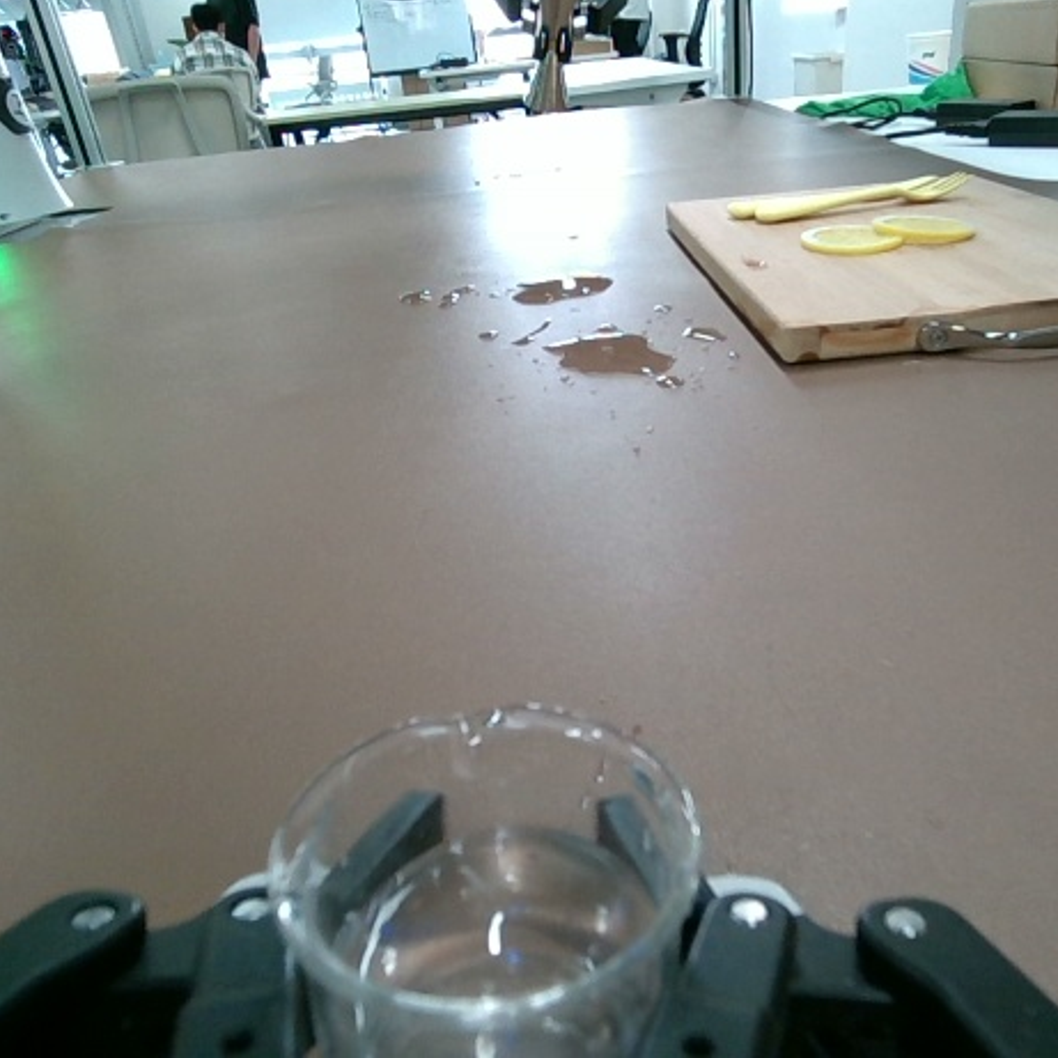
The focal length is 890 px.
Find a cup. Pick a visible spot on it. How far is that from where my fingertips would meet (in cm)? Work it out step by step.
Where the fingertips would meet: at (527, 835), depth ≈ 16.4 cm
Cup: at (485, 873), depth ≈ 14.2 cm
Forward = object depth - fingertip depth = 14.2 - 16.4 = -2.2 cm
Right of the fingertips ≈ -0.5 cm
Down from the fingertips ≈ -0.2 cm
Distance = √(forward² + right² + down²) = √((-2.2)² + (-0.5)² + (-0.2)²) = 2.3 cm
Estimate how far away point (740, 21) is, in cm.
157.9
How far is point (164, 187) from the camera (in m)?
1.207
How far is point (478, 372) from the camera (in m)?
0.429
